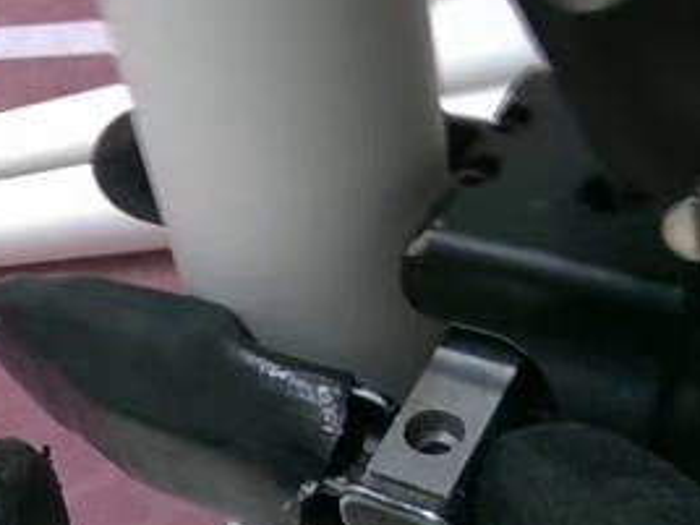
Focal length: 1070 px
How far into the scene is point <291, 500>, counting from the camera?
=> 0.119 m
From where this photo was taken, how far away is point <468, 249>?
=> 0.116 m
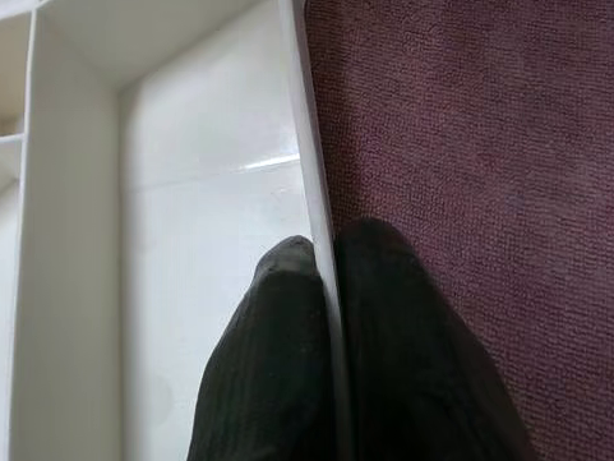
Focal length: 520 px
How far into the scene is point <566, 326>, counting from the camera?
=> 0.104 m
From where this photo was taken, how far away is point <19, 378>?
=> 0.098 m
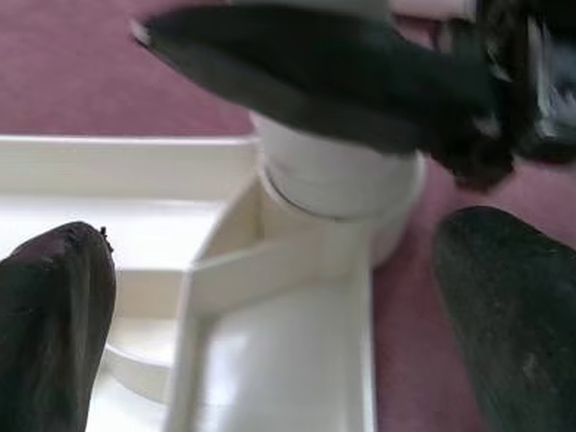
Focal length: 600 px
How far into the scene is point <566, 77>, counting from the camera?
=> 0.113 m
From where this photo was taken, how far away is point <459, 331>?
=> 0.095 m
